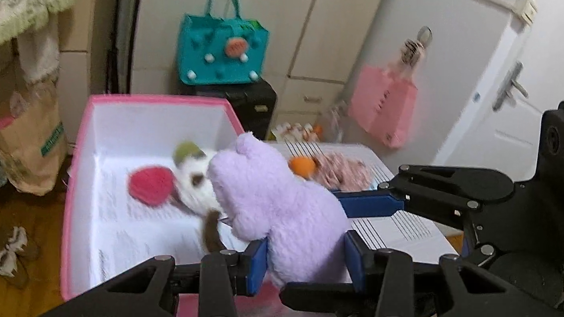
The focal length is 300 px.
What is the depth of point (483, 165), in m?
1.206
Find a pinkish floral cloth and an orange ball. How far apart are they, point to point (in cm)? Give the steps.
Pinkish floral cloth: at (344, 174), depth ≈ 47.9 cm
Orange ball: at (303, 166), depth ≈ 49.5 cm
Offset across the image ≈ 6.8 cm
Depth offset = 49.5 − 47.9 = 1.6 cm
Distance = √(offset across the image² + depth offset²) = √(6.8² + 1.6²) = 7.0 cm
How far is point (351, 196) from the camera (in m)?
0.195
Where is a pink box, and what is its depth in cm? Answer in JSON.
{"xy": [72, 202], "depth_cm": 20.6}
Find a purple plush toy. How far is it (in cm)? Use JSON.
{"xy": [276, 210], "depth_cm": 14.9}
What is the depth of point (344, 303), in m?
0.122
